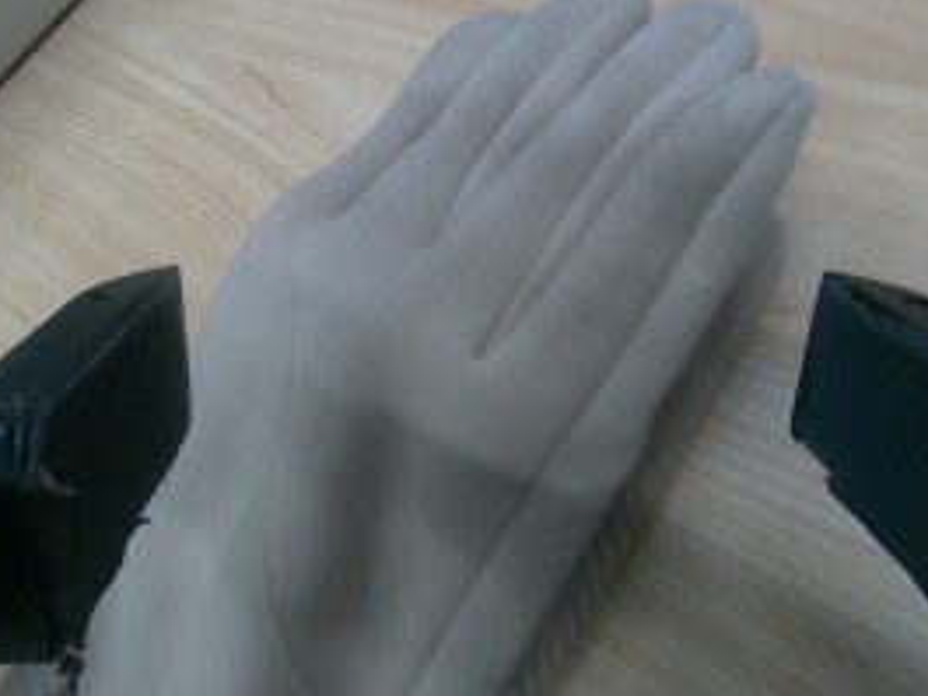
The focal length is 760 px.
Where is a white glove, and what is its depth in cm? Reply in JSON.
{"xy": [471, 292], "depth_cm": 14.3}
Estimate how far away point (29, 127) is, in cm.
25.2
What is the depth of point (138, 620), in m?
0.129
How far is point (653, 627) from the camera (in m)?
0.131
